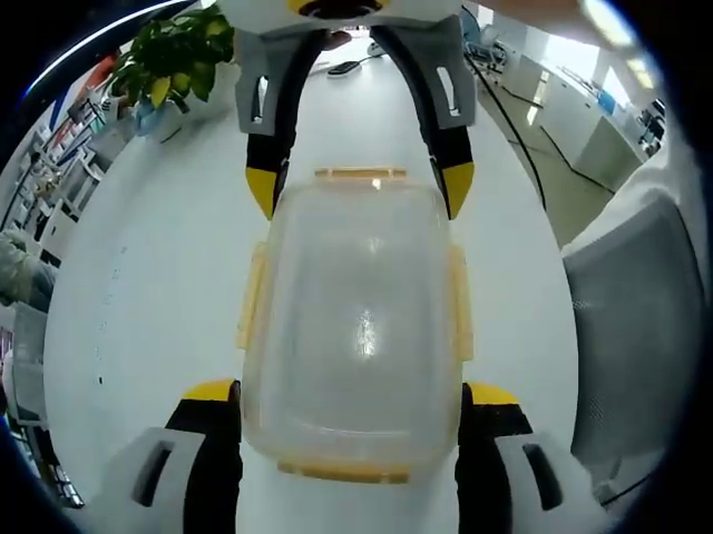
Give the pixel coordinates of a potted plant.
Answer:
(169, 58)

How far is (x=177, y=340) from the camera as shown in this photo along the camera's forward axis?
7.23 inches

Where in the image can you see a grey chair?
(624, 323)

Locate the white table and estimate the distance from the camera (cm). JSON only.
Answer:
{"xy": [156, 289], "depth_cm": 20.9}

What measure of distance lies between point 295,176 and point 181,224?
0.168m

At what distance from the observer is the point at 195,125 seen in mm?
383

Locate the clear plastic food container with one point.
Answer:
(354, 323)

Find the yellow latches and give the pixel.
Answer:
[252,298]

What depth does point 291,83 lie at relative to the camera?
0.085 metres

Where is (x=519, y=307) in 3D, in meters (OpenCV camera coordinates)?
(0.152, 0.030, 0.176)

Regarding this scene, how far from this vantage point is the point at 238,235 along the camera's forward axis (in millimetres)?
227

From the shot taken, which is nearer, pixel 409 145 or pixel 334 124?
pixel 409 145

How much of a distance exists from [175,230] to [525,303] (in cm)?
41.0

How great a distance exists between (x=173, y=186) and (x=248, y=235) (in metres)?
0.227

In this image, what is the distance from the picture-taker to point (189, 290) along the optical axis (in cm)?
20.5

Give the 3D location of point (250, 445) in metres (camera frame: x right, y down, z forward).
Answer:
(-0.085, 0.139, 0.141)

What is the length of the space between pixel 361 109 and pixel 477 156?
19.8 centimetres

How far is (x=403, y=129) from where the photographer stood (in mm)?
284

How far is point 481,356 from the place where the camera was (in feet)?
0.537

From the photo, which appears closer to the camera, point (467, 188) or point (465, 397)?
point (465, 397)

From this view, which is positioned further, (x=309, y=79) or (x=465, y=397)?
(x=309, y=79)

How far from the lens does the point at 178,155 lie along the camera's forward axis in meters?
0.330
